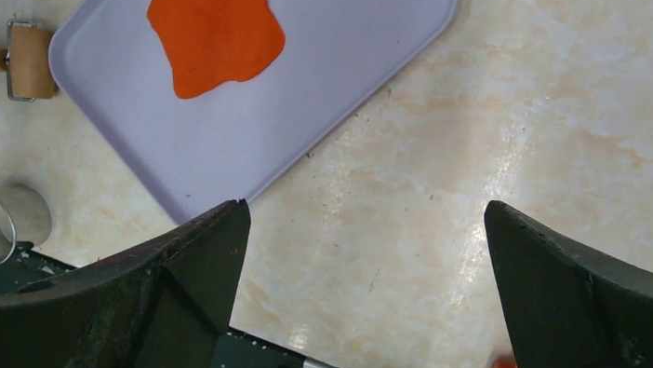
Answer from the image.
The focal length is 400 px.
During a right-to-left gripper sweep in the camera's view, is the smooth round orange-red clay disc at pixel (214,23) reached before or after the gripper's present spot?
After
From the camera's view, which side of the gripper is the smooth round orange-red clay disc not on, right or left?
Right
